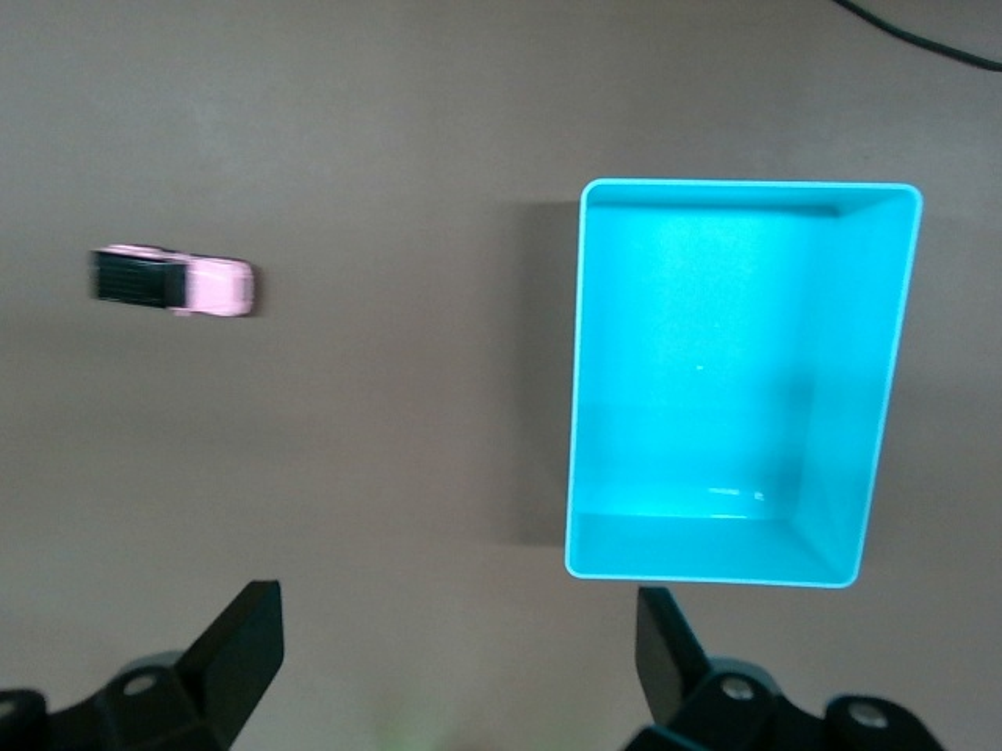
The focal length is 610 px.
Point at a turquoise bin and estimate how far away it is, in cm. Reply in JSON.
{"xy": [742, 304], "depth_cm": 54.5}
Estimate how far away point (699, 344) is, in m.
0.555
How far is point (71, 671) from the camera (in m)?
0.683
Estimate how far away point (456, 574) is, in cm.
62.7
